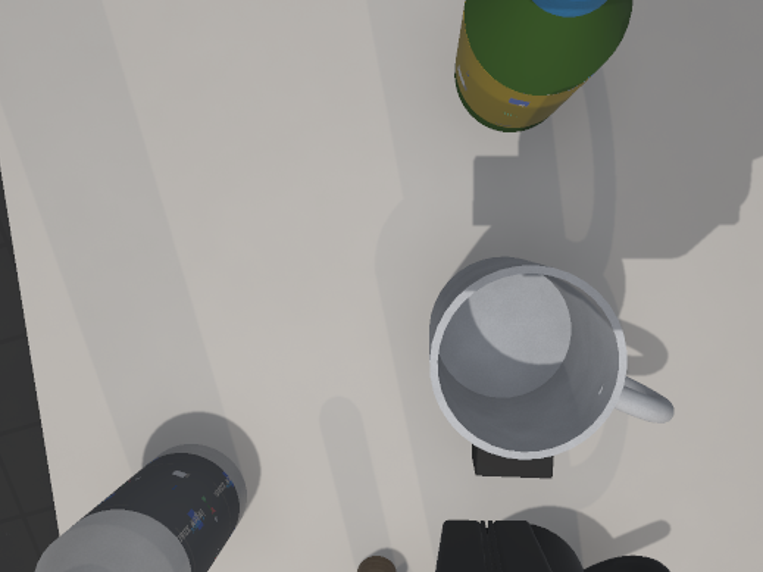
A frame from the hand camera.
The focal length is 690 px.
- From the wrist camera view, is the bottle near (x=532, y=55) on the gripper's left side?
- No.
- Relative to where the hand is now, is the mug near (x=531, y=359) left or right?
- Right.
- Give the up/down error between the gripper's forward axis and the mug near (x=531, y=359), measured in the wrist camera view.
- Up: 0.3 centimeters.
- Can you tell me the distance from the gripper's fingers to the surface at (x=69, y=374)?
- 28.3 centimeters.
